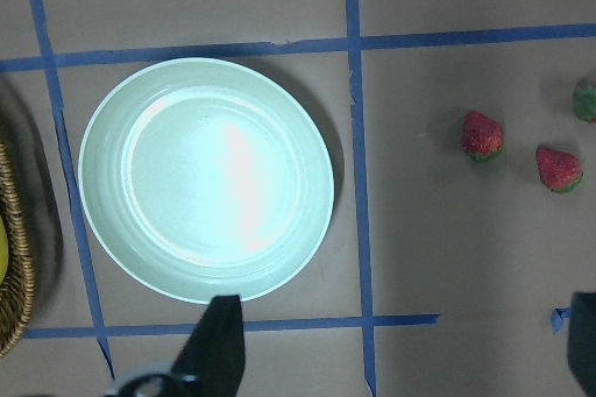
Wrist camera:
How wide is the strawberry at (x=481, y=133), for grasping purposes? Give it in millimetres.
~29 millimetres.
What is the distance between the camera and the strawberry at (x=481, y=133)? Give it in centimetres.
~40.4 centimetres.
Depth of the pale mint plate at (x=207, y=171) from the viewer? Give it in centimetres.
~43.5 centimetres.
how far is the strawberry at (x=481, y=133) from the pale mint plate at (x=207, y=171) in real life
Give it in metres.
~0.216 metres.
